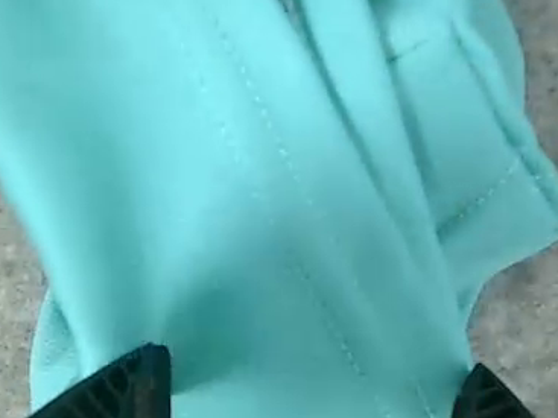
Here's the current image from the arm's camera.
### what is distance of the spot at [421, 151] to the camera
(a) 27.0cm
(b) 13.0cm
(b) 13.0cm

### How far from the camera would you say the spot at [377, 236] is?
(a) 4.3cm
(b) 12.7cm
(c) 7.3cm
(b) 12.7cm

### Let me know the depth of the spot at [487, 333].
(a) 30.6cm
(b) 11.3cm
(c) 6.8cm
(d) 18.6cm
(d) 18.6cm

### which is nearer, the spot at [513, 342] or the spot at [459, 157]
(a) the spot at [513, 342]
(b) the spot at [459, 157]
(b) the spot at [459, 157]

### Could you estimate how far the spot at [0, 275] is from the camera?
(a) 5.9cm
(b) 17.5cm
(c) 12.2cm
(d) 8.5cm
(b) 17.5cm

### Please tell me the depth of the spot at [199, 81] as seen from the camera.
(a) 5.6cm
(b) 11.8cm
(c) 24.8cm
(b) 11.8cm

